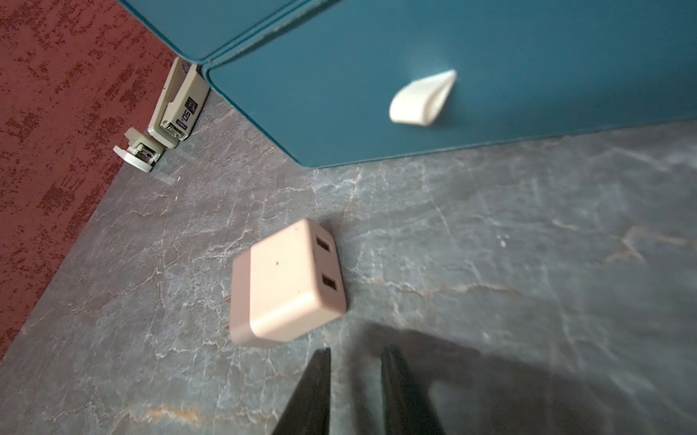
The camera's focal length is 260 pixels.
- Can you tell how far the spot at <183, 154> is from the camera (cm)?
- About 30.8 cm
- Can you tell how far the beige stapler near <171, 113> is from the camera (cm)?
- About 31.3 cm
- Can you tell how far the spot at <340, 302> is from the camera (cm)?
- About 11.2 cm
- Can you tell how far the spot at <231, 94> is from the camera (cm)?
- About 12.4 cm
